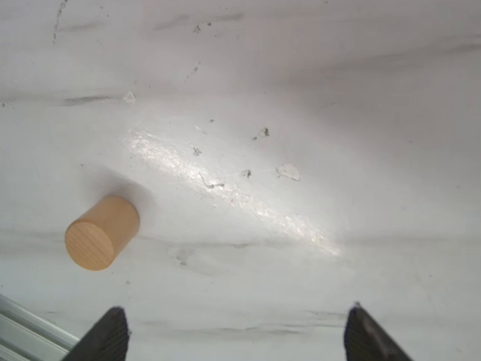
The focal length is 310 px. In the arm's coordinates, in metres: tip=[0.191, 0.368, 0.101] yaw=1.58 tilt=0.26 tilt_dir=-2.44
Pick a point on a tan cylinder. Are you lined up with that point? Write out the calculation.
Tan cylinder: at (99, 234)
Where the gripper would land: (257, 204)
Offset right in the image ~ -0.079 m
Offset up in the image ~ -0.008 m
Image right, in the arm's axes = (cos(yaw), sin(yaw)) = (cos(1.58), sin(1.58)) = (-0.009, 1.000)
Image up, in the arm's axes = (-sin(yaw), cos(yaw)) = (-1.000, -0.009)
Move = offset right * image right + offset up * image up = -0.079 * (-0.009, 1.000) + (-0.008) * (-1.000, -0.009) = (0.009, -0.079) m
Goal = tip + move = (0.191, 0.368) + (0.009, -0.079) = (0.200, 0.289) m
Length of the move = sqrt(0.009**2 + (-0.079)**2) = 0.080 m
Lined up (within 0.02 m)? 0.080 >= 0.02, so no
